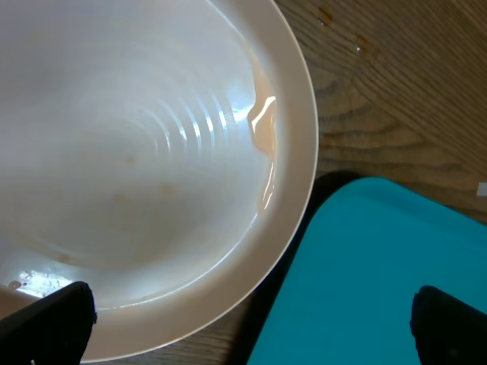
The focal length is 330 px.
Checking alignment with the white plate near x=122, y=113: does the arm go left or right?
left
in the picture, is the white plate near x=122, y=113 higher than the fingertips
yes
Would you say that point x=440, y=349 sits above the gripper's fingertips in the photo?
no
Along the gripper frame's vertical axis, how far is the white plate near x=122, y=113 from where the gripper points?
up 3 centimetres
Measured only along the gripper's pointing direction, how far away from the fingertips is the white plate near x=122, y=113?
roughly 9 centimetres
